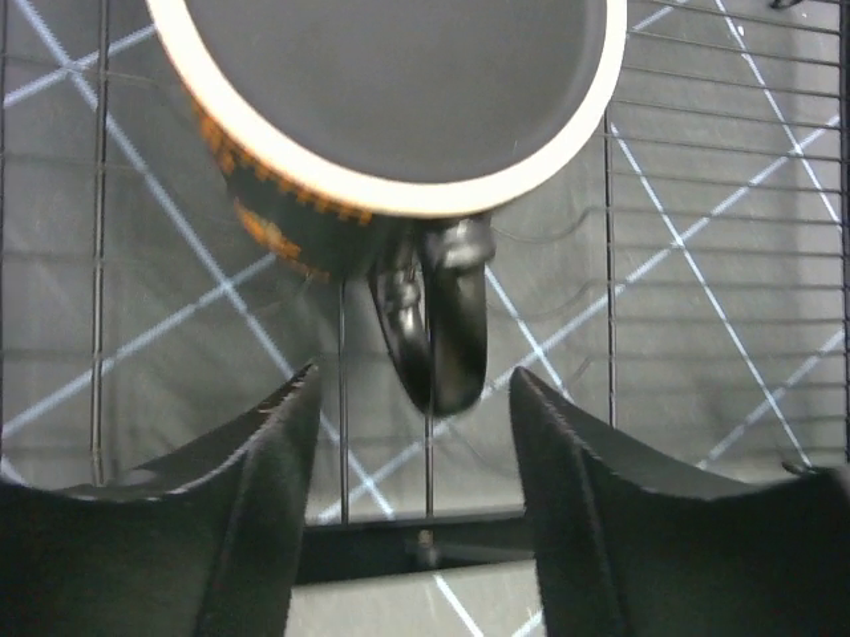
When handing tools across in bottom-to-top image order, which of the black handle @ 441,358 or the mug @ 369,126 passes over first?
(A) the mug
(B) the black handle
B
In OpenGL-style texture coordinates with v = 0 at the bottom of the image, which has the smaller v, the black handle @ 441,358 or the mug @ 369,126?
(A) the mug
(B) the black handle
B
